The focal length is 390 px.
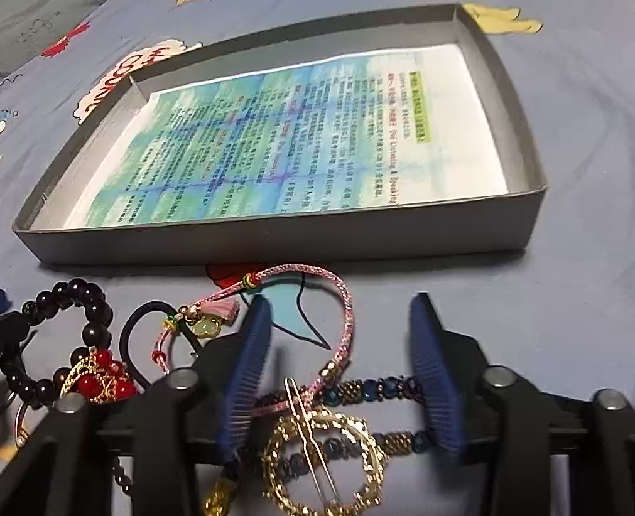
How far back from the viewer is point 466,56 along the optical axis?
22.1cm

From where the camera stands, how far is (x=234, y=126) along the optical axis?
0.249 metres

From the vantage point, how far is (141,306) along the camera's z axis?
175mm

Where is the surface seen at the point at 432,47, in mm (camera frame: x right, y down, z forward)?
(84, -154, 245)

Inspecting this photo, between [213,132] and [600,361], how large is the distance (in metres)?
0.258

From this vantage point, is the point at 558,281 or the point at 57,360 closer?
the point at 558,281

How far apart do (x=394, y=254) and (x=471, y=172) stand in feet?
0.200

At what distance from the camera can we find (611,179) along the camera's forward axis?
14.9 centimetres

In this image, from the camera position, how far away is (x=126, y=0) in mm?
618

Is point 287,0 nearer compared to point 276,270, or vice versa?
point 276,270

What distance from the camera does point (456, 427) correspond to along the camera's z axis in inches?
2.77

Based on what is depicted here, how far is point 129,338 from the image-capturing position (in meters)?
0.167

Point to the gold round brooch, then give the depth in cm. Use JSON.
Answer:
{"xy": [323, 465], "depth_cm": 11.4}

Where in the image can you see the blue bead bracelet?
(374, 390)

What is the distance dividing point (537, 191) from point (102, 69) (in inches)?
20.10

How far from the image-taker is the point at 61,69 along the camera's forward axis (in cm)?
45.4

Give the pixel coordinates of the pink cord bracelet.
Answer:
(335, 302)

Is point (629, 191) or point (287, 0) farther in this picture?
point (287, 0)

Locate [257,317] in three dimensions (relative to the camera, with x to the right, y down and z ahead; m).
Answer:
(-0.018, 0.018, 0.112)

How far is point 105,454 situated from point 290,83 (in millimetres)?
262
